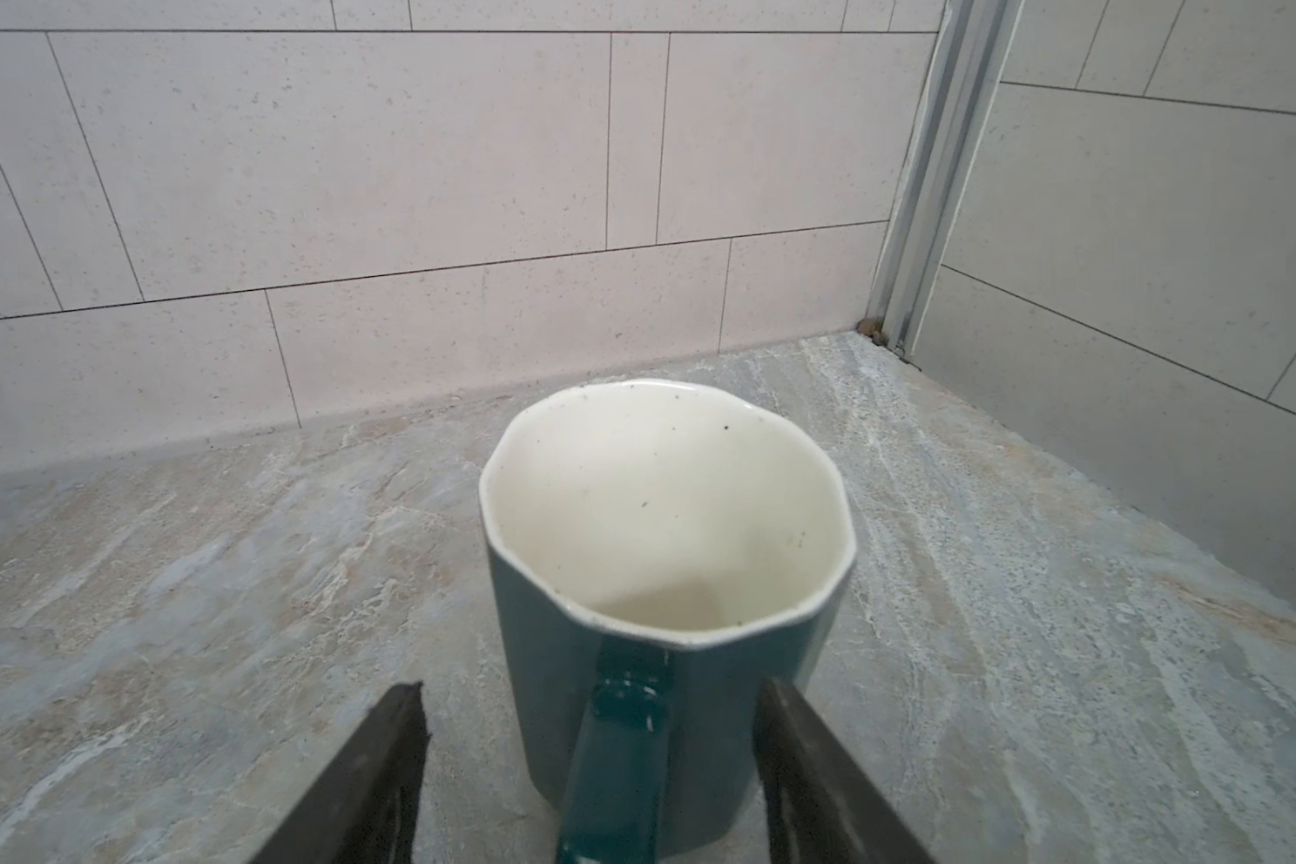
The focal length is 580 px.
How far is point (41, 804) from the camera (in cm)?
18.2
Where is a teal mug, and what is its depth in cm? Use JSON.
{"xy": [665, 506], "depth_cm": 17.7}
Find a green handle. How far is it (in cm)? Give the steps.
Pixel: (619, 764)
Edge pixels: (572, 763), (665, 774)
Apparent size = sqrt((665 - 572)**2 + (774 - 763)**2) = 94 px
Physical size ~ 1.6 cm
Distance = focal length * physical size / apparent size = 580 * 1.6 / 94 = 9.9 cm
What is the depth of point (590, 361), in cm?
43.9
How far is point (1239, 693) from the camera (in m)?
0.22
